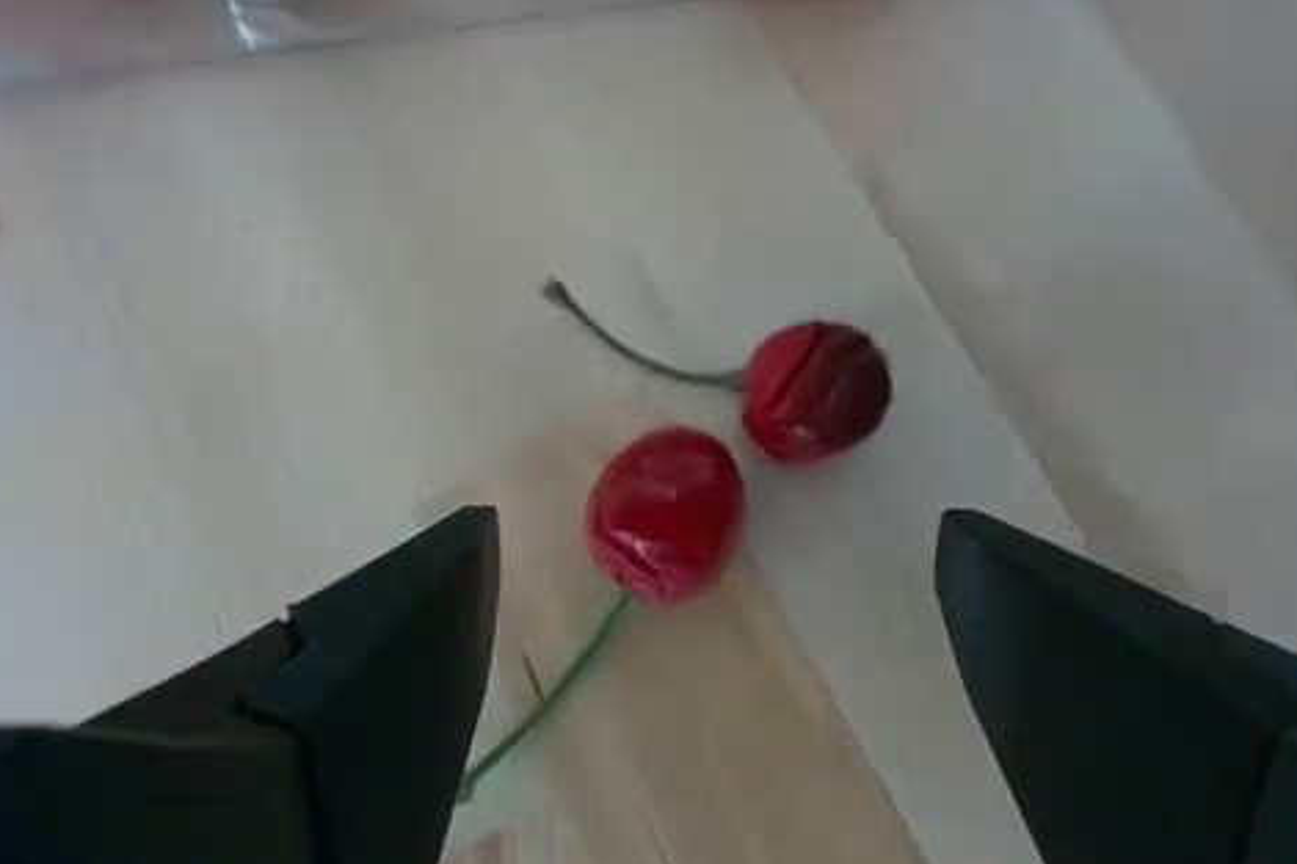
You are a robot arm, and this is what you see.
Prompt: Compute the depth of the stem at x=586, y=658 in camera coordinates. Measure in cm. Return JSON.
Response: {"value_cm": 13.6}

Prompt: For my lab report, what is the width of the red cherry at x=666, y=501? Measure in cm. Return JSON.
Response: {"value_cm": 2.1}

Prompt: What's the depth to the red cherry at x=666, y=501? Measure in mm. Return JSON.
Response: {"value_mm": 121}

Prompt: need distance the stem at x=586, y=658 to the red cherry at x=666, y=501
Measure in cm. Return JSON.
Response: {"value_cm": 3.2}

